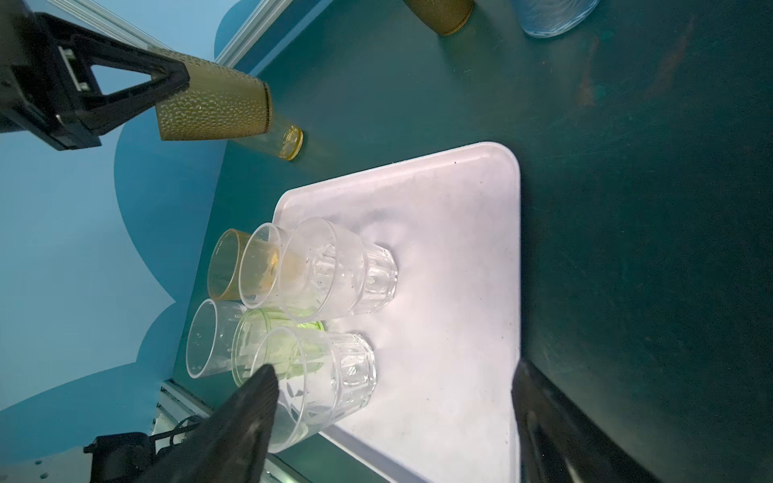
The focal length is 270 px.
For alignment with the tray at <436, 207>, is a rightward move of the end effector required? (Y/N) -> Y.
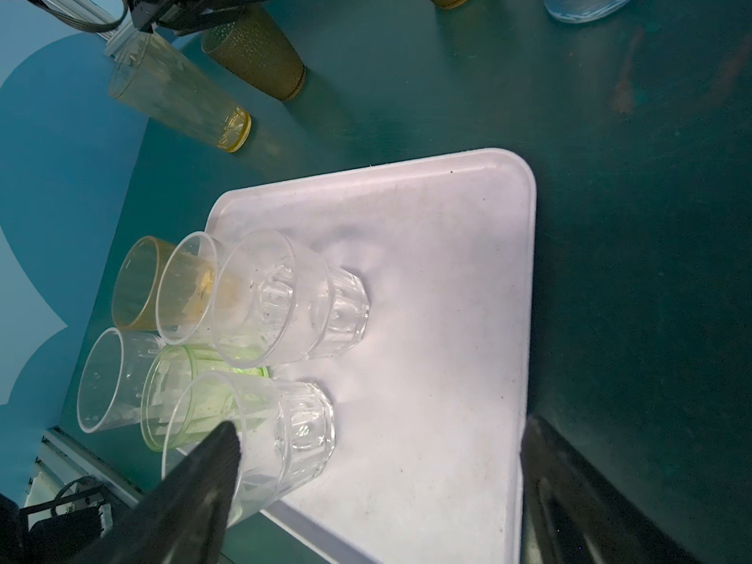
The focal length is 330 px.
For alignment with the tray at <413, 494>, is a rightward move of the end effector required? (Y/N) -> Y.
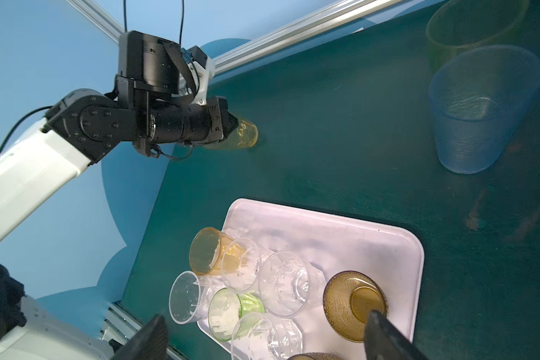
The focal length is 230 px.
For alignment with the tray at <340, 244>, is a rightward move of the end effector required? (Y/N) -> Y.
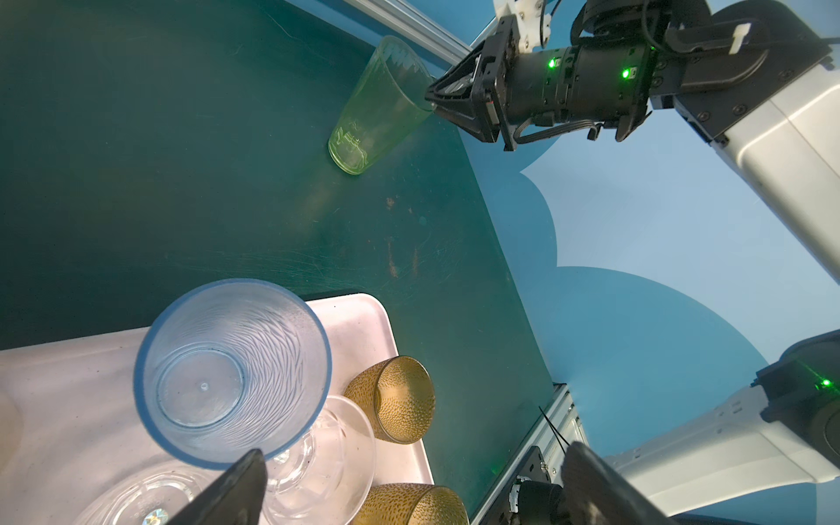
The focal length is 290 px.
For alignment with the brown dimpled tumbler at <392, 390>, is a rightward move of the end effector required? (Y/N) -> N.
